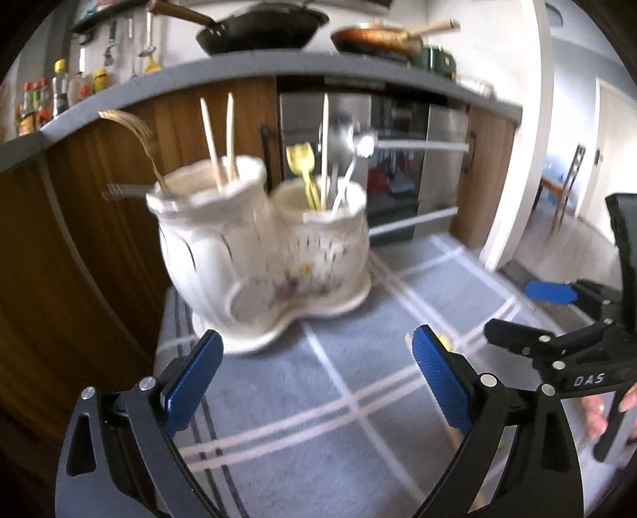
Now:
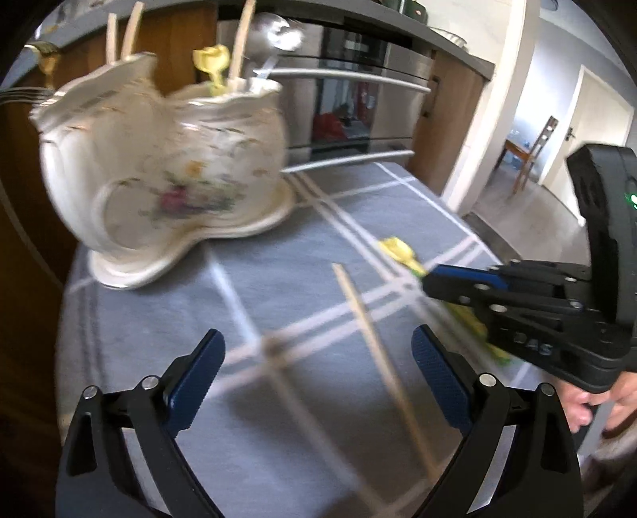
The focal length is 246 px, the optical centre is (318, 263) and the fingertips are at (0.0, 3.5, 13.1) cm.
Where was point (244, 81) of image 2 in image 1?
[331, 183]
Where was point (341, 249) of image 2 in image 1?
[409, 321]
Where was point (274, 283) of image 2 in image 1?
[359, 351]
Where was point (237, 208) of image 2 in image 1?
[332, 294]
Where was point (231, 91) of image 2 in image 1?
[327, 201]
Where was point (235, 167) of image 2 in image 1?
[336, 265]
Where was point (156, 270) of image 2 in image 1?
[266, 341]
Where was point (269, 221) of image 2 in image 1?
[355, 303]
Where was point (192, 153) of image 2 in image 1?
[304, 255]
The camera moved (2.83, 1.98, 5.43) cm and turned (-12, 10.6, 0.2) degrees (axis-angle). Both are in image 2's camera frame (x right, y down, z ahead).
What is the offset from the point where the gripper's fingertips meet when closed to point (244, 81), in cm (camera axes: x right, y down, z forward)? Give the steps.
Same point in image 1: (331, 183)
Lens distortion: too large to triangulate
Depth by eye ≈ 14.5 cm
Right of the camera ≈ -5.8 cm
Down from the camera ≈ -14.1 cm
From the fingertips = (right, down, depth) − fingertips = (-5.8, -14.1, 14.5) − (0.0, 3.5, 13.1) = (-5.8, -17.6, 1.4) cm
Between the fingers? no
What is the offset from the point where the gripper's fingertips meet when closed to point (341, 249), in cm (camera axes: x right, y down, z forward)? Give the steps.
Same point in image 1: (409, 321)
Lens distortion: too large to triangulate
Depth by eye ≈ 20.2 cm
Right of the camera = (x − centre x) × depth / focal length = (341 − 318) × 20.2 / 246 = 1.9 cm
Down from the camera = (y − centre y) × depth / focal length = (249 − 263) × 20.2 / 246 = -1.1 cm
From the fingertips = (right, down, depth) − fingertips = (1.9, -1.1, 20.2) − (0.0, 3.5, 13.1) = (1.9, -4.6, 7.1) cm
Between the fingers? no
